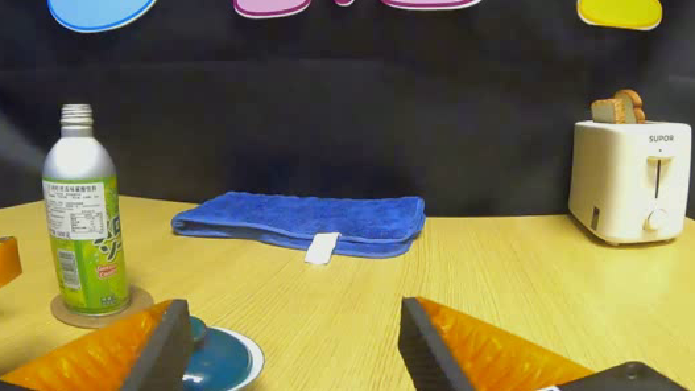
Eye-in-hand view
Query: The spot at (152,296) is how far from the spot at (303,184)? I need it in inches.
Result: 14.7 in
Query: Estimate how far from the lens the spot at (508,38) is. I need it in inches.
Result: 21.2 in
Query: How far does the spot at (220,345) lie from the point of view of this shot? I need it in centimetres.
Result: 20.8 cm
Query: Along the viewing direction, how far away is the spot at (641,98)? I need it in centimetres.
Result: 52.8 cm
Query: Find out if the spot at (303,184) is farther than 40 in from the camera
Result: no
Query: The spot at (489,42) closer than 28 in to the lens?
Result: yes
